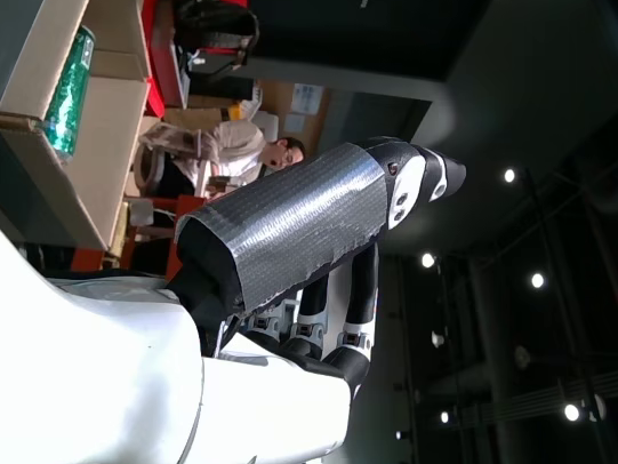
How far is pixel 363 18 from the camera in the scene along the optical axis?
325.6 centimetres

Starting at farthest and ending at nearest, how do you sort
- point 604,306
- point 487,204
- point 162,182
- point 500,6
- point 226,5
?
point 487,204 > point 604,306 > point 500,6 > point 162,182 > point 226,5

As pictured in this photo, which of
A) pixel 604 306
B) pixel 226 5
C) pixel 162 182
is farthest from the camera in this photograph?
pixel 604 306

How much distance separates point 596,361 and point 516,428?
1.117 metres

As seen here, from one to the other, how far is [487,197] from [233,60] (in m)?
3.752

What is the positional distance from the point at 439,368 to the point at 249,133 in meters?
4.130

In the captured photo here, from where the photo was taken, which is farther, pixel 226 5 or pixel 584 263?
pixel 584 263

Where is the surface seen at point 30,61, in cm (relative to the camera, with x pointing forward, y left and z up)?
(26.5, 17.0, 10.4)

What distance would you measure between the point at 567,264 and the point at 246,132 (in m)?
3.369

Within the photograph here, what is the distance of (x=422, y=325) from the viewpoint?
224.47 inches

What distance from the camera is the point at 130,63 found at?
48.9 centimetres

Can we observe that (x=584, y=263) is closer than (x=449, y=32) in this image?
No

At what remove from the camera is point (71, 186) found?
0.313 meters

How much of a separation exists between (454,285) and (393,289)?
29.85 inches

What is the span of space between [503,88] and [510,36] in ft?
1.655

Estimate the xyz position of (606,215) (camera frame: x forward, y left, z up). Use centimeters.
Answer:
(395.7, -257.7, 14.5)

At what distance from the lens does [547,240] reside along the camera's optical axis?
14.116 ft

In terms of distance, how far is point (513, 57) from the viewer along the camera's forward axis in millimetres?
3398

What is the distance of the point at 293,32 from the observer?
338.8 cm

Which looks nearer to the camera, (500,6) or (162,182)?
(162,182)

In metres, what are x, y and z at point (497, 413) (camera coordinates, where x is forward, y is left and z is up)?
(4.519, -1.862, -1.792)

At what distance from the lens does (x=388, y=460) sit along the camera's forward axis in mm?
5297

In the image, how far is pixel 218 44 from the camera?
70.12 inches
